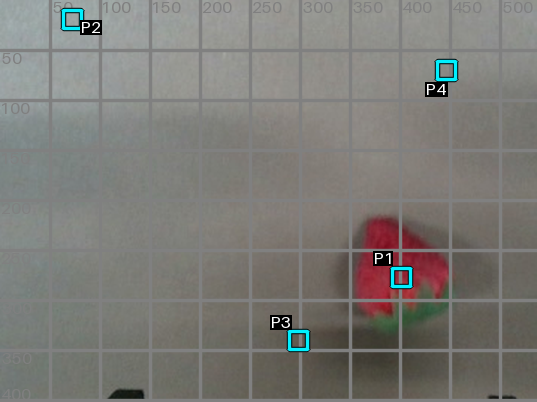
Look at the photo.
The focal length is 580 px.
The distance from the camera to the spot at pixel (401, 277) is 7 inches.
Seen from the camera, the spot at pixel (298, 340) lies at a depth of 8 inches.
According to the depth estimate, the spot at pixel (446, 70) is 7 inches from the camera.
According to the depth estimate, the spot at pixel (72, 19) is 8 inches from the camera.
